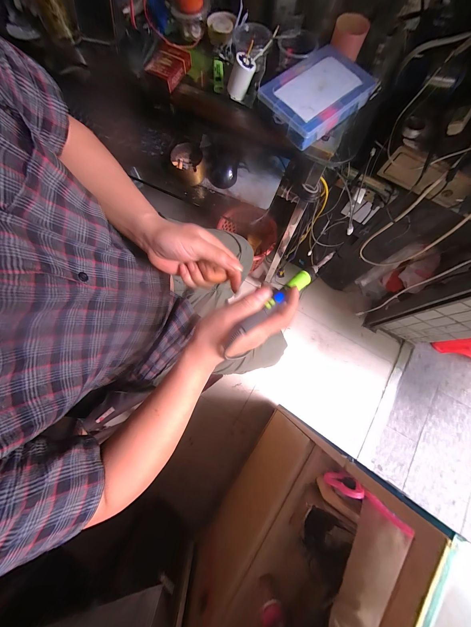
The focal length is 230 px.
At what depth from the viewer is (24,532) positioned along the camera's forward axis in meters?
0.217

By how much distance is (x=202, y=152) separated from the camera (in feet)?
1.865

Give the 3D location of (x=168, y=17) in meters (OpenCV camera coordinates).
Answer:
(-0.144, -0.632, 0.485)

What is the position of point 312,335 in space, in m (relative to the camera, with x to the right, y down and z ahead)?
(0.404, 0.114, 1.192)

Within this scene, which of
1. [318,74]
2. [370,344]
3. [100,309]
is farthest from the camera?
[370,344]

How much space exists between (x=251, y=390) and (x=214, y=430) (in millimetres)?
265

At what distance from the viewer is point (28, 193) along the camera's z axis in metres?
0.214

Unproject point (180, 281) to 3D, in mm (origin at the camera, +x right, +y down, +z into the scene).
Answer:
(-135, -79, 559)

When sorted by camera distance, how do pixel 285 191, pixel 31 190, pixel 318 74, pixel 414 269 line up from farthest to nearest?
pixel 414 269 > pixel 285 191 > pixel 318 74 > pixel 31 190

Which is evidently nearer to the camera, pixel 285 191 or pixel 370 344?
pixel 285 191

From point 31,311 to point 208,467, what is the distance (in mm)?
1064

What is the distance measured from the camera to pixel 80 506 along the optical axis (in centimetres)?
26.1

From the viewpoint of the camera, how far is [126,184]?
0.346 m

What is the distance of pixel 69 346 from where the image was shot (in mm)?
296

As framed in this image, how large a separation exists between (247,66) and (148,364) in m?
0.598

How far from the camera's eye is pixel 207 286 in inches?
13.93

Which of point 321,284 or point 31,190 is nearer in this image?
point 31,190

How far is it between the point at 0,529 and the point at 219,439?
0.996 metres

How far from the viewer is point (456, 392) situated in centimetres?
130.4

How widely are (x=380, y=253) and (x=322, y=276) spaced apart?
0.341 m

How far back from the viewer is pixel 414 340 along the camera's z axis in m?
1.161

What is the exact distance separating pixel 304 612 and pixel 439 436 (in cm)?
129.2

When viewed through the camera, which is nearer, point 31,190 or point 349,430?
point 31,190
